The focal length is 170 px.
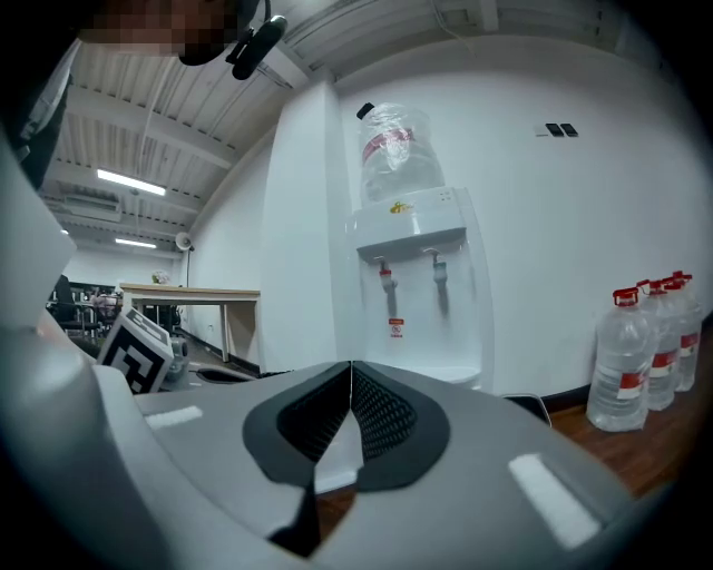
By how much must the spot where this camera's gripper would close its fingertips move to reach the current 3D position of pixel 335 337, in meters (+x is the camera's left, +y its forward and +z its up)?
(0.070, 0.501, -0.170)

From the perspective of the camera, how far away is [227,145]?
164.2 cm

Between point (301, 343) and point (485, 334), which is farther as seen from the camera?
point (301, 343)

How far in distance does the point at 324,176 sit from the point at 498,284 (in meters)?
0.89

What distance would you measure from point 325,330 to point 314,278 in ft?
0.69

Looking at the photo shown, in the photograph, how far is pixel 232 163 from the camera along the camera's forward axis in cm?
184.5

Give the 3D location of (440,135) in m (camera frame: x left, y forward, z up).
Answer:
(-0.454, 0.675, 0.774)

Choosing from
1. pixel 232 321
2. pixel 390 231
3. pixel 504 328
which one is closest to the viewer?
pixel 390 231

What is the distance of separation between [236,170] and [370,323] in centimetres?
286.1

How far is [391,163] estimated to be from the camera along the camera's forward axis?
401mm

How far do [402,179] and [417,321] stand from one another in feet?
1.18

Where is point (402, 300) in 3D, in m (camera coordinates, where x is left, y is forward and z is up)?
(-0.103, 0.360, -0.046)

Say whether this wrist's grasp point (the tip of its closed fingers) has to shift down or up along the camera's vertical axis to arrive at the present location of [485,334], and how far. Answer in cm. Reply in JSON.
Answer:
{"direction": "down", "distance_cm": 5.0}

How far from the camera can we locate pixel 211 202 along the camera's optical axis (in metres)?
2.33

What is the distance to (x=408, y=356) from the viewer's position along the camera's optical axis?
339 millimetres

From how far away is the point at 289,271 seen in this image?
75.5 cm

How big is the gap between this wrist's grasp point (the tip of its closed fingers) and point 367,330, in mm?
273

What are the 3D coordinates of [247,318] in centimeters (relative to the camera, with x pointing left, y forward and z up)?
(93.1, 127.2, -34.4)

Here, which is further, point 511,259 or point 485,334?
point 511,259

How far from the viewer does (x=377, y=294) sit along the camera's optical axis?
384 mm

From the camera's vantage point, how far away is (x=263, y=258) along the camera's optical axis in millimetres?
872

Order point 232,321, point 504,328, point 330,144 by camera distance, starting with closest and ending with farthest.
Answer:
point 504,328 < point 330,144 < point 232,321

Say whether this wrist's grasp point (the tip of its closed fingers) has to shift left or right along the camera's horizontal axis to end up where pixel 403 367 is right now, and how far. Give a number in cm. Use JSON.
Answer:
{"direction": "right", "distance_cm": 11.2}

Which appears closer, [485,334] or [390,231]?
[485,334]

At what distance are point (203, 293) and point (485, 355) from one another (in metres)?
1.31

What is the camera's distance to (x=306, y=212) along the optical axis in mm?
736

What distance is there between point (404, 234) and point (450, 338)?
236 millimetres
